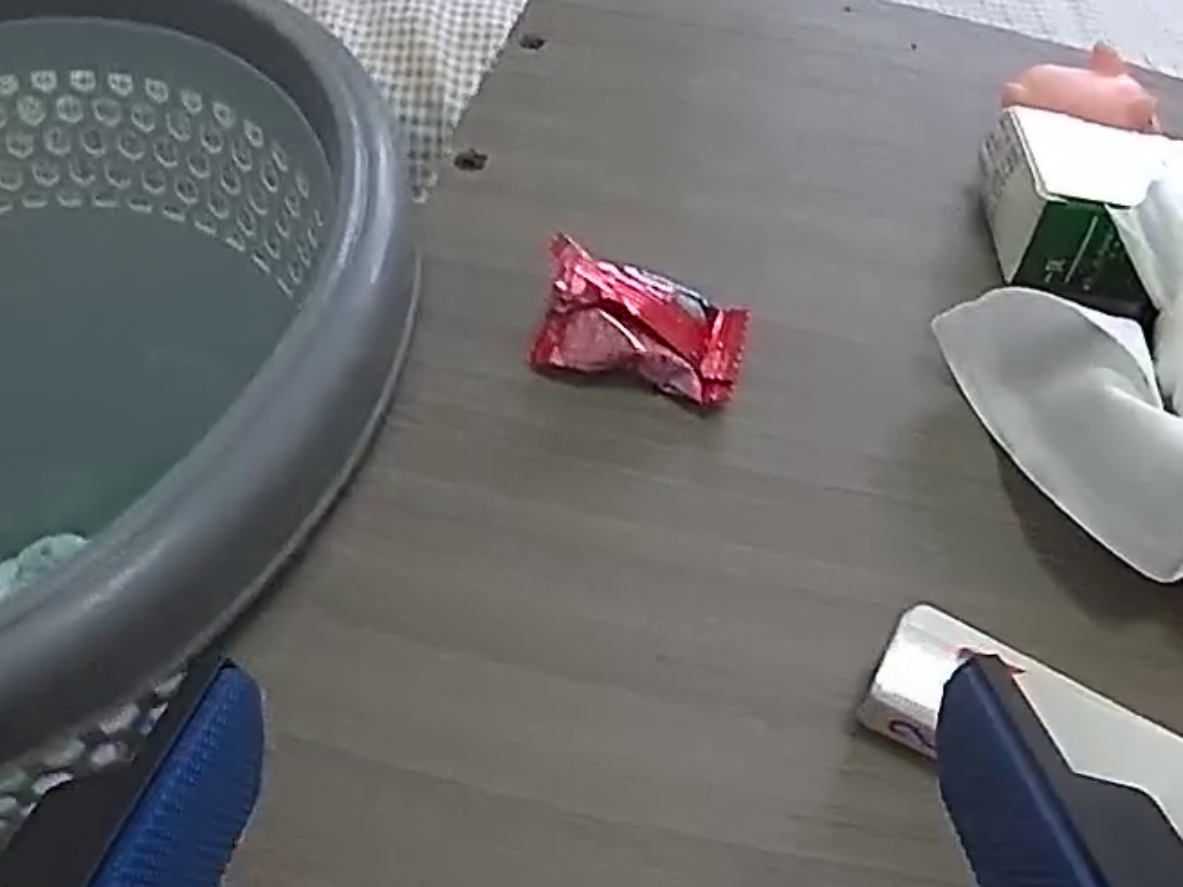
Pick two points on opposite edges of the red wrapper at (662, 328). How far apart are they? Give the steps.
Real size ≈ 4.1 cm
Edges: (549, 302), (742, 347)
Size in the image = √((742 - 549)² + (347 - 302)²) = 198 px
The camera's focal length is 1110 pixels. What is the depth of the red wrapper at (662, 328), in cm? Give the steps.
Distance = focal length · real size / size in the image = 1110 · 4.1 / 198 = 23.0 cm
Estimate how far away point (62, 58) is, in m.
0.309
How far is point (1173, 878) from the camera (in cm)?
7.6
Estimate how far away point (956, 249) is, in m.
0.262
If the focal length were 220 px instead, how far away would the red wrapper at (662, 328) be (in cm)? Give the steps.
Distance = focal length · real size / size in the image = 220 · 4.1 / 198 = 4.6 cm
